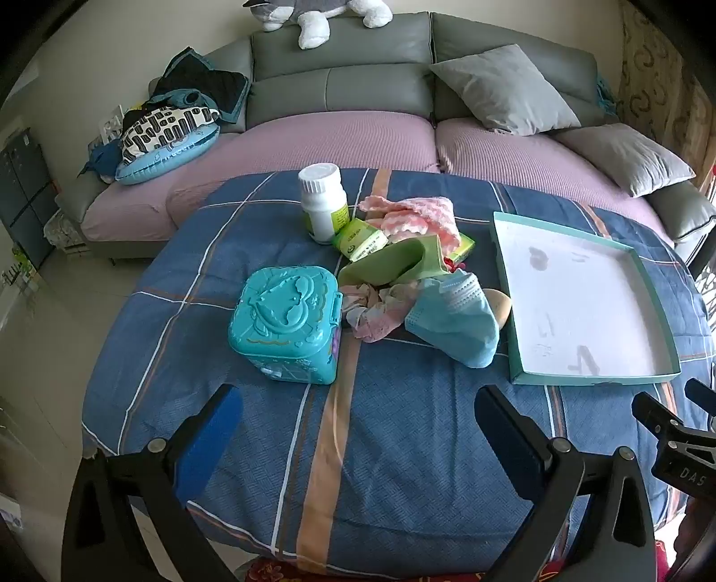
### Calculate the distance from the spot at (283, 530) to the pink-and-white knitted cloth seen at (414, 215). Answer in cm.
34.3cm

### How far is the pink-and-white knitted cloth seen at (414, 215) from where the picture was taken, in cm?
30.2cm

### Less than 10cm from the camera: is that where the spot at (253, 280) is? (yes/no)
no

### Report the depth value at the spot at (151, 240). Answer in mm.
764mm

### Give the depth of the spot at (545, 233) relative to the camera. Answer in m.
0.321m

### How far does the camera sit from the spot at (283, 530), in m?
0.160m

